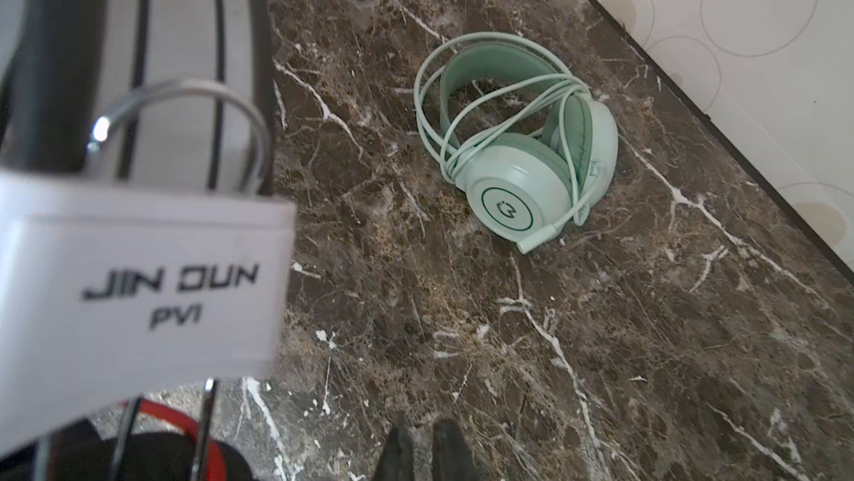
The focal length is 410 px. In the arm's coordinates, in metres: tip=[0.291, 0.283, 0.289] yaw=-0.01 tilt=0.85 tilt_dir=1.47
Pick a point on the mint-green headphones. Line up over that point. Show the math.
Mint-green headphones: pixel (531, 180)
Spot straight below the gripper: (388, 398)
Gap right in the picture ≈ 0.108 m
Gap up in the picture ≈ 0.153 m
Picture right, in the arm's axes = (cos(yaw), sin(yaw)) = (cos(-0.01), sin(-0.01)) = (1.000, -0.010)
Picture up, in the arm's axes = (-sin(yaw), cos(yaw)) = (0.010, 1.000)
Move = gap right × picture right + gap up × picture up = 0.108 × (1.000, -0.010) + 0.153 × (0.010, 1.000) = (0.110, 0.152) m
New position = tip + move = (0.291, 0.283) + (0.110, 0.152) = (0.401, 0.435) m
Length of the move = √(0.110² + 0.152²) = 0.188 m
Already lined up (within 0.02 m)? 0.188 ≥ 0.02, so no
